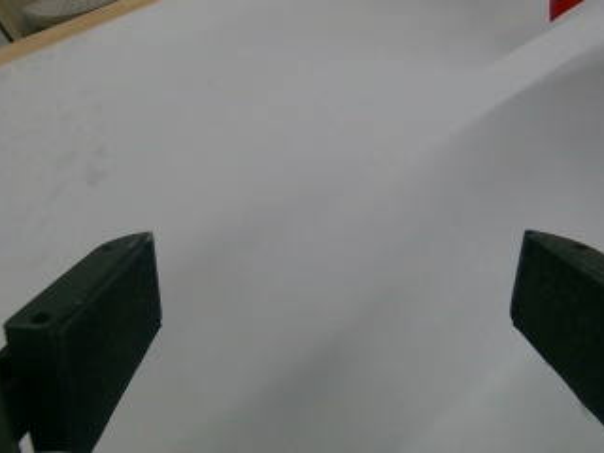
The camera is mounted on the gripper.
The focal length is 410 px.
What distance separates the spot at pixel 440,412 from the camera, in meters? 0.138m
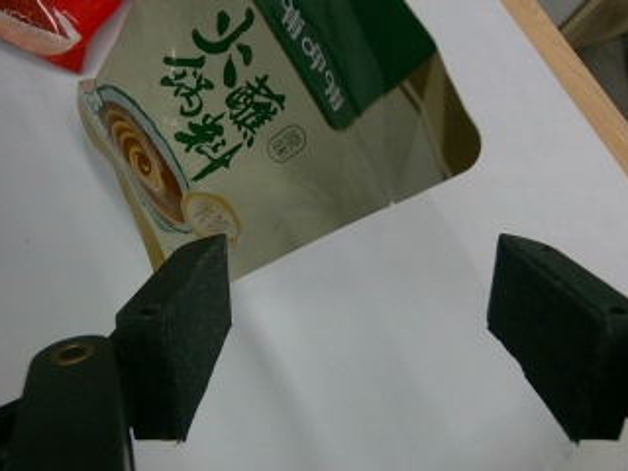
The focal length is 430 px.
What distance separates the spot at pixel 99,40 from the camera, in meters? 0.261m
